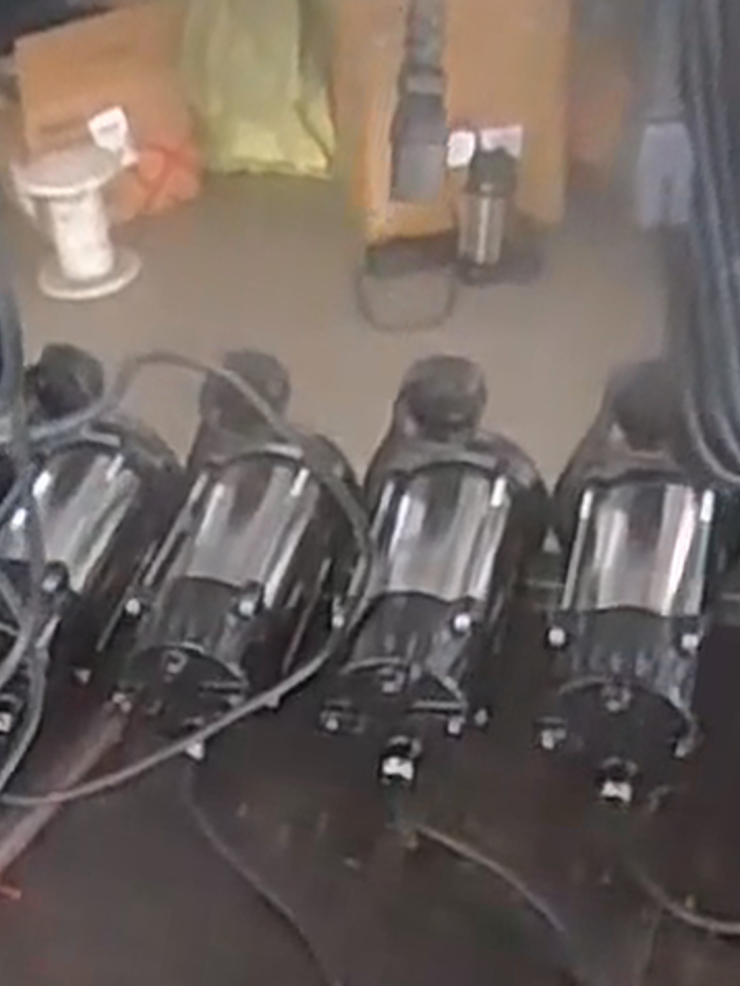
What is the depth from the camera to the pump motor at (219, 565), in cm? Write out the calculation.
Opposite edges: (281, 363), (155, 727)
True size across the line of sight ≈ 24.7 cm
Apparent size = √((281 − 155)² + (727 − 363)²) = 385 px
Focal length ≈ 1650 px
Depth = focal length × true size ÷ apparent size = 1650 × 24.7 ÷ 385 = 105.9 cm
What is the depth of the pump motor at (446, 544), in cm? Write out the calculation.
Opposite edges: (487, 390), (376, 757)
True size across the line of sight ≈ 23.9 cm
Apparent size = √((487 − 376)² + (757 − 390)²) = 383 px
Depth = focal length × true size ÷ apparent size = 1650 × 23.9 ÷ 383 = 103.0 cm
